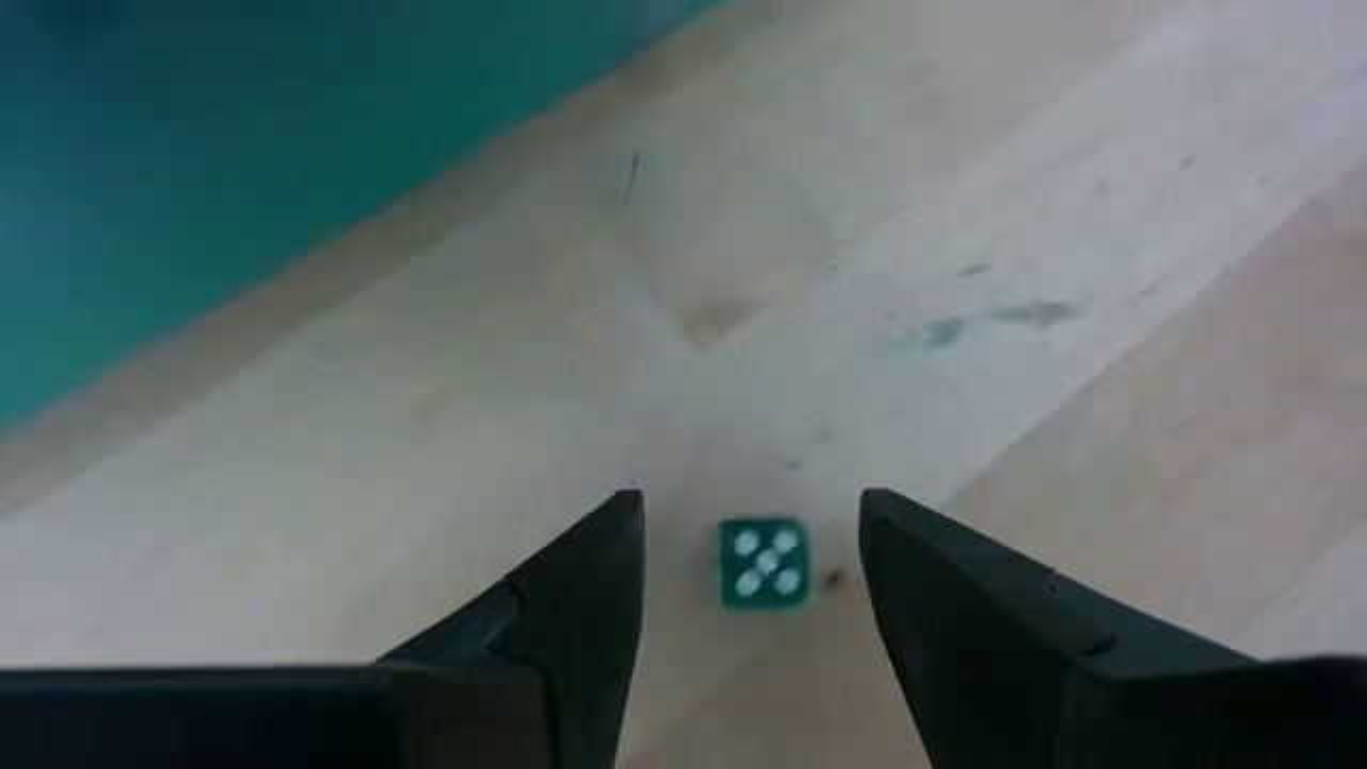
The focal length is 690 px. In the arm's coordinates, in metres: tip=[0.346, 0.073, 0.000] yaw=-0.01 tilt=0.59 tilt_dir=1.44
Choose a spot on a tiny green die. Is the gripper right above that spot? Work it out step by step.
Tiny green die: pixel (761, 543)
Going straight down, the gripper lands at: (745, 515)
Error right in the image ≈ 0.002 m
Error up in the image ≈ -0.005 m
Image right, in the arm's axes = (cos(yaw), sin(yaw)) = (cos(-0.01), sin(-0.01)) = (1.000, -0.010)
Image up, in the arm's axes = (-sin(yaw), cos(yaw)) = (0.010, 1.000)
Move = error right · image right + error up · image up = 0.002 · (1.000, -0.010) + (-0.005) · (0.010, 1.000) = (0.002, -0.005) m
Target = tip + move = (0.346, 0.073) + (0.002, -0.005) = (0.348, 0.068) m
Distance to move = √(0.002² + (-0.005)²) = 0.005 m
Lined up (within 0.02 m)? 0.005 < 0.02, so yes
